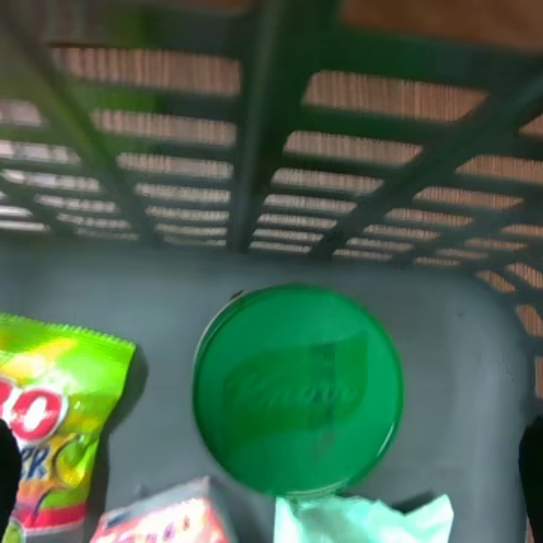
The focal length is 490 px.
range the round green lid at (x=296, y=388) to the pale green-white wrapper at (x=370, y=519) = 108 mm.
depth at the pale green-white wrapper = 217 mm.
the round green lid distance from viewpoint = 148 mm.
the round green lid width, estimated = 64 mm.
